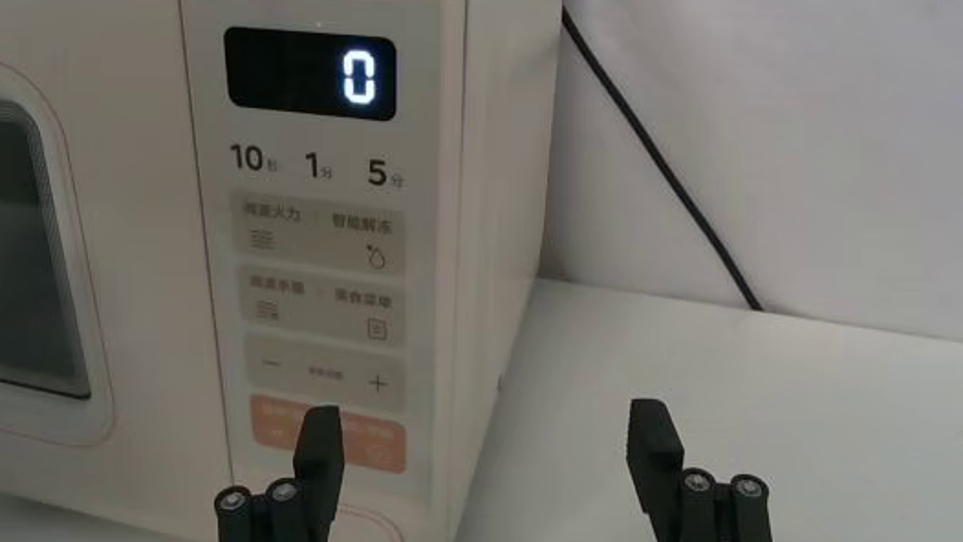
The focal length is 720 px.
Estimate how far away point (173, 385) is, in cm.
26.5
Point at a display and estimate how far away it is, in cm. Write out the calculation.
Location: (302, 72)
Opposite edges: (307, 111), (314, 31)
Span in the image = √((314 − 307)² + (111 − 31)²) = 80 px
True span ≈ 2.3 cm
Depth = focal length × true span / span in the image = 720 × 2.3 / 80 = 20.7 cm
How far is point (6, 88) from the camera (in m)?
0.236
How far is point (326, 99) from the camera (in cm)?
20.7
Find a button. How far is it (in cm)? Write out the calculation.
Location: (282, 365)
Opposite edges: (246, 358), (403, 386)
Span in the image = √((403 − 246)² + (386 − 358)²) = 159 px
True span ≈ 5.7 cm
Depth = focal length × true span / span in the image = 720 × 5.7 / 159 = 25.8 cm
